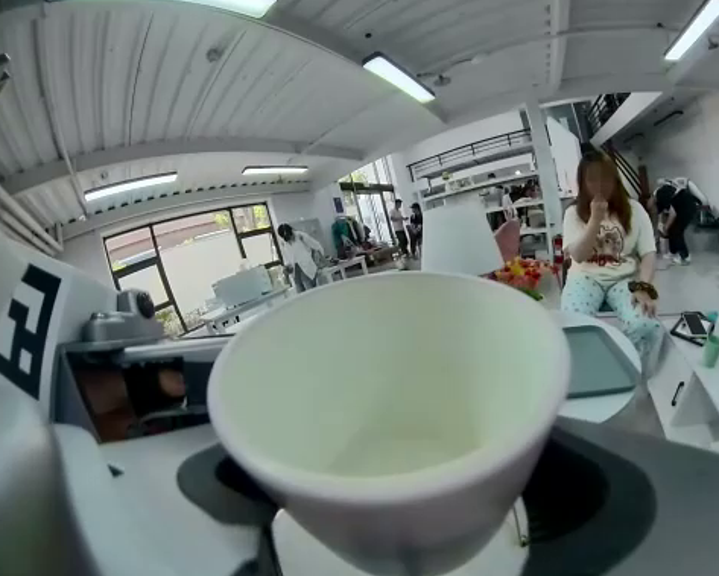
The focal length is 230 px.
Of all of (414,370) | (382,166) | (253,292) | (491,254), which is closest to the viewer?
(414,370)

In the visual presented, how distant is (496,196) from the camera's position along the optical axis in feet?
9.780

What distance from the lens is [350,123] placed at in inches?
124.35

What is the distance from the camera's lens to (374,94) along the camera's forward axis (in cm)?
254.9

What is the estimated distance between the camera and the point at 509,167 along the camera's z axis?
2.882m

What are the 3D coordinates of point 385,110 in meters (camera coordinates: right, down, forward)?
(0.292, -2.589, 2.888)

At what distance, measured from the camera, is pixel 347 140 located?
147.12 inches

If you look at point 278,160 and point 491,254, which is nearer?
point 491,254

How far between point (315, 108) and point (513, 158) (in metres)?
2.949

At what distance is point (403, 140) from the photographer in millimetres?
3836

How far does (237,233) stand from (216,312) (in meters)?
3.375

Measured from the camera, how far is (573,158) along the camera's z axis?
3.141m

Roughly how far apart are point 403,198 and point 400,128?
1.562 meters

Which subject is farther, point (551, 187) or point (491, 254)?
point (551, 187)

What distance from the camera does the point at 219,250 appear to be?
445.9cm

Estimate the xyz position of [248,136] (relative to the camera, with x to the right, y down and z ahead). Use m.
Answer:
(-1.610, -2.124, 2.854)

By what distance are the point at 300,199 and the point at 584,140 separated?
6410 millimetres
